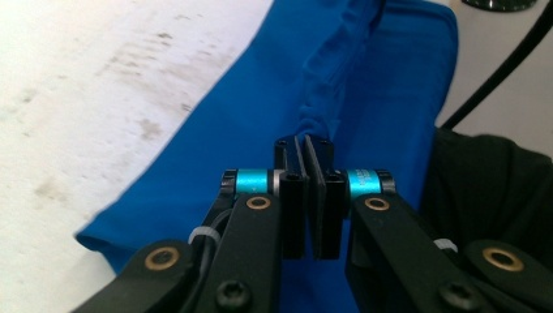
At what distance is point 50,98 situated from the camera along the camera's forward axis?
9.23 inches

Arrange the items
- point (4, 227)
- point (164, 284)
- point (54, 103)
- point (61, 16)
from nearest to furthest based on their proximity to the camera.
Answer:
point (164, 284), point (4, 227), point (54, 103), point (61, 16)

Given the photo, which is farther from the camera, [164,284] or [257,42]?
[257,42]

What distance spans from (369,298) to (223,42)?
24.8 centimetres

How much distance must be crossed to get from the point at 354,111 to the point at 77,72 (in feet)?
0.80

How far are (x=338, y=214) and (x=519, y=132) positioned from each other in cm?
121.1

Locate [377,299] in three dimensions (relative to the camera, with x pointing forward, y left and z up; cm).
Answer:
(6.8, -2.4, -3.5)

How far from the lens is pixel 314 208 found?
0.284ft

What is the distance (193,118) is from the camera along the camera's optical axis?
0.21m

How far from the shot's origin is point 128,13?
0.992 ft

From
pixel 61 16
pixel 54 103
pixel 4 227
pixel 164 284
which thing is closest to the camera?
pixel 164 284

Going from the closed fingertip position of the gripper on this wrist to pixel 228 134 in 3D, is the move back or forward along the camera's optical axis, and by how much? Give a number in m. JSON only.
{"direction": "forward", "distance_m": 0.085}

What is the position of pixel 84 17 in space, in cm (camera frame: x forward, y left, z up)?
(30.3, 20.8, 15.0)

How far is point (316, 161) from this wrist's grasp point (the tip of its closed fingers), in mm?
18

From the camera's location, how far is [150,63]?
25.1 cm

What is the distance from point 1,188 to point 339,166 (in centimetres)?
22.3

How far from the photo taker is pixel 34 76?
0.25 meters

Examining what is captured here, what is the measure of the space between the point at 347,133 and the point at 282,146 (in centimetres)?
9.8

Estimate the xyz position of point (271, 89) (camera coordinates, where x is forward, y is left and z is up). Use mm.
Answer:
(214, 4, 51)

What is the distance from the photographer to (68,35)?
0.28 m

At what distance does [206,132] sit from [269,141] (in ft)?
0.15

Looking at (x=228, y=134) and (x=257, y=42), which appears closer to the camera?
(x=228, y=134)

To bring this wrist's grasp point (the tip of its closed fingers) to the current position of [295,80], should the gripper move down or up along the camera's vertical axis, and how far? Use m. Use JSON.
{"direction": "up", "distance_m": 0.059}

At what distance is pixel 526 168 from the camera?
1.086ft

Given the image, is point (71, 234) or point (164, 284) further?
point (71, 234)

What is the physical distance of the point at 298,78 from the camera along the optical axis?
213mm

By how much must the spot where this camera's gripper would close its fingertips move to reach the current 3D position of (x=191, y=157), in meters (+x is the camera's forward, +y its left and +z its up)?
(0.078, 0.067, 0.002)
